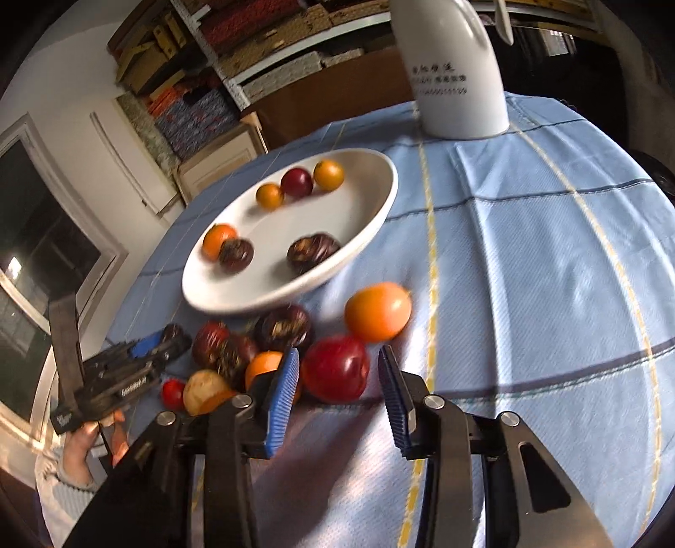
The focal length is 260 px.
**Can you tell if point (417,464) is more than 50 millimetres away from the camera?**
Yes.

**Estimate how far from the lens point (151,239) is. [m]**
1.155 metres.

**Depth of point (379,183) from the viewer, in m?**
0.240 metres.

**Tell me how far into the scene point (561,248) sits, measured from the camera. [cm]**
13.7 centimetres.

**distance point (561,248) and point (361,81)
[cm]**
107.2 centimetres.

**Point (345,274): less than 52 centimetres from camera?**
Yes.

